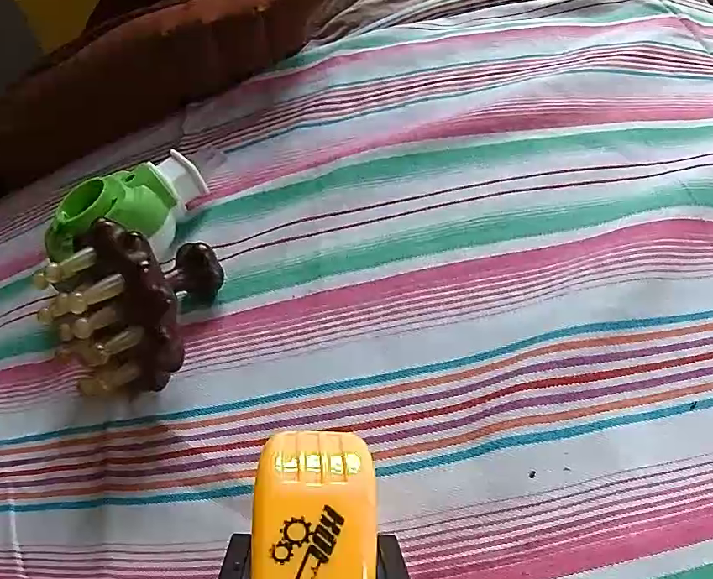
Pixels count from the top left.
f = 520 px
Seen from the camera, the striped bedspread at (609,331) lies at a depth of 15 centimeters.
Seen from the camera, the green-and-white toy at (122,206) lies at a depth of 20 centimeters.
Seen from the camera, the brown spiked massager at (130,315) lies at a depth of 15 centimeters.
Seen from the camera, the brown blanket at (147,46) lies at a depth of 27 centimeters.
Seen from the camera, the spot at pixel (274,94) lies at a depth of 29 centimeters.
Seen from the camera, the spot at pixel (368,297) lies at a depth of 18 centimeters.
